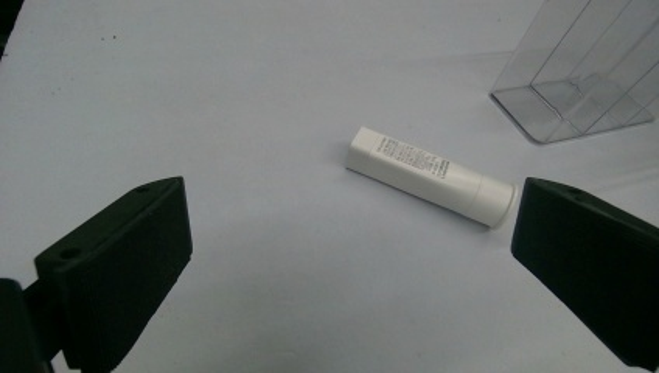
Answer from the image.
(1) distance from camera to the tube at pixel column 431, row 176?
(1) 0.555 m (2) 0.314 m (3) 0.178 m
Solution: (3) 0.178 m
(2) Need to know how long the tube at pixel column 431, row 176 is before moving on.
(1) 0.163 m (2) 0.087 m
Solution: (2) 0.087 m
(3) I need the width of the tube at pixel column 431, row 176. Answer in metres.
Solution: 0.023 m
